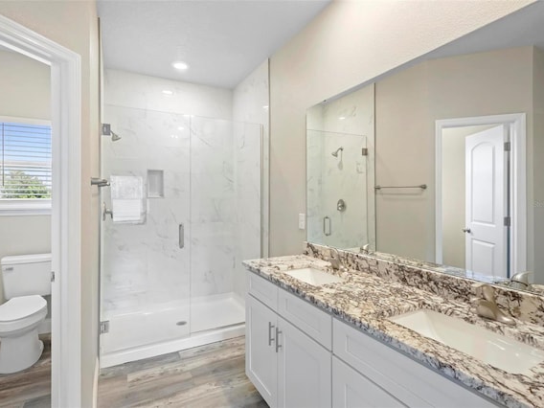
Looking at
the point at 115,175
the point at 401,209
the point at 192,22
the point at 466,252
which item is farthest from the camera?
the point at 115,175

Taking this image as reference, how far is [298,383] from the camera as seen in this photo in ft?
4.52

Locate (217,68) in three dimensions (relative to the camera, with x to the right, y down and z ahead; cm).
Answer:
(-56, -140, 295)

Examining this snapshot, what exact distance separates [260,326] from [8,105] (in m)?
2.83

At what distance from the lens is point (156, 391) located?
74.4 inches

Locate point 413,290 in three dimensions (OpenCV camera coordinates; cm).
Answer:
(66, 40, 137)

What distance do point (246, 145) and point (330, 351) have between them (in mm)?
2370

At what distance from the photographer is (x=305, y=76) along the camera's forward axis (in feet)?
7.46

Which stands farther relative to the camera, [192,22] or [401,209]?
[192,22]

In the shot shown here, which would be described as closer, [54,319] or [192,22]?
[54,319]

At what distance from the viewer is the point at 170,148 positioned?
9.95ft

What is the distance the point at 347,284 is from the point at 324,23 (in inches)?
70.1

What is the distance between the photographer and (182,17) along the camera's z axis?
2088 mm

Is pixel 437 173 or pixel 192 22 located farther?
pixel 192 22

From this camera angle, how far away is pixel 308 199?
7.38 ft

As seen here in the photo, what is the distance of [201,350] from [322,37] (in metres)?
2.65

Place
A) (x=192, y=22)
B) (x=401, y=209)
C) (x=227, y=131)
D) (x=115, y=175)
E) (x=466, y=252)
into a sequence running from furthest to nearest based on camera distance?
(x=227, y=131), (x=115, y=175), (x=192, y=22), (x=401, y=209), (x=466, y=252)

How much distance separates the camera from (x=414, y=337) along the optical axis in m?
0.89

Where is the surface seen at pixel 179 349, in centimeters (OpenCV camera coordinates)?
(-80, 125, 243)

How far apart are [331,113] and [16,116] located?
107 inches

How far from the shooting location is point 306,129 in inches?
89.6

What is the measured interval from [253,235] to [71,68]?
214 centimetres

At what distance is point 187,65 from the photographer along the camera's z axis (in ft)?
9.36
